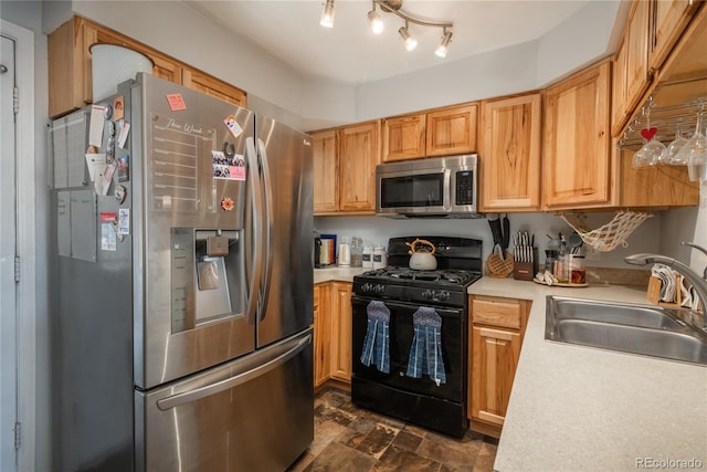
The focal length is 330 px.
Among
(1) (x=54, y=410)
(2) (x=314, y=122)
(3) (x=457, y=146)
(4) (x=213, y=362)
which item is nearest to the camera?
(4) (x=213, y=362)

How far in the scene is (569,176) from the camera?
73.8 inches

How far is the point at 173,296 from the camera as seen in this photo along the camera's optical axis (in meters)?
1.19

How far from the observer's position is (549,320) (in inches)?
52.8

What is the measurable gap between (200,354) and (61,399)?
0.84 meters

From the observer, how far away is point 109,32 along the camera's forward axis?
150cm

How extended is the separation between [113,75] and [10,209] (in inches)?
31.2

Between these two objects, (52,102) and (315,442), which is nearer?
(52,102)

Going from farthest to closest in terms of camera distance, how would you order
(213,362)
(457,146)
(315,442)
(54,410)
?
(457,146) → (315,442) → (54,410) → (213,362)

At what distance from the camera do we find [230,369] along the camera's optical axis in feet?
4.51

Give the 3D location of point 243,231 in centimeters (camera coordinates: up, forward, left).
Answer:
(2, 139, 46)

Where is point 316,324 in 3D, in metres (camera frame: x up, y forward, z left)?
(-0.65, 2.41, 0.27)

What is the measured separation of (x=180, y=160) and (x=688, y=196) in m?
2.21

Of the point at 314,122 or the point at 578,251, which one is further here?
the point at 314,122

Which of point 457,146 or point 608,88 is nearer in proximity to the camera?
point 608,88

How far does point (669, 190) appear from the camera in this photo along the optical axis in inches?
61.7

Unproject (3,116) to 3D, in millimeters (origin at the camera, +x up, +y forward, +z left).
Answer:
(534, 1475, 1565)

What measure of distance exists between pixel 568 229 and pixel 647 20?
5.12 ft

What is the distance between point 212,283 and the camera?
134 centimetres

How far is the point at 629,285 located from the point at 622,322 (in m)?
0.79

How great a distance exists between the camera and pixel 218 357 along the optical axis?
4.37ft

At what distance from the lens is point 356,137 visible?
2764mm

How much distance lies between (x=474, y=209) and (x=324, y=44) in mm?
1455
